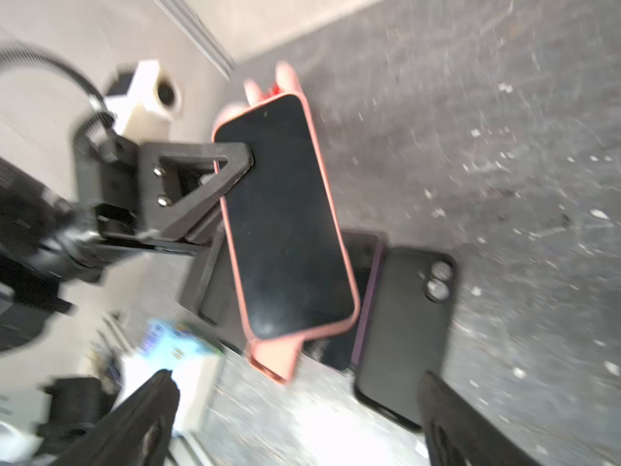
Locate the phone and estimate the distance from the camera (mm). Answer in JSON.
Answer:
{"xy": [288, 218], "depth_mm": 167}

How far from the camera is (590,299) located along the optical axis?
0.661 ft

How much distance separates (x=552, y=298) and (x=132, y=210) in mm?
315

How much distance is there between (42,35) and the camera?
1.574ft

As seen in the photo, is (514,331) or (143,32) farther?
(143,32)

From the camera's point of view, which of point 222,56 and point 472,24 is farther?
point 222,56

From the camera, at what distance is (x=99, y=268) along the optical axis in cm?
19.7

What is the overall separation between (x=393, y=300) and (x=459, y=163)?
15.3 cm

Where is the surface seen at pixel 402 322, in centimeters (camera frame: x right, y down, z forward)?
(9.0, 8.3, 26.2)

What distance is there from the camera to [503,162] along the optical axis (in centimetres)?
26.3

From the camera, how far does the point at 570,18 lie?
274 mm

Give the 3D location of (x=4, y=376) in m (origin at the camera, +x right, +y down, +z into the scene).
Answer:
(-0.634, 0.276, 0.507)

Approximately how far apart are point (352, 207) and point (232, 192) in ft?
0.636

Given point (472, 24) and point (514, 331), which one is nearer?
point (514, 331)

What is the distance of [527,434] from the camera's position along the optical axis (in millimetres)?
195

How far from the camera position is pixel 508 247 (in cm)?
23.8

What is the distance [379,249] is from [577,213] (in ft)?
0.532

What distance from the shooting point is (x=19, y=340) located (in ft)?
0.634
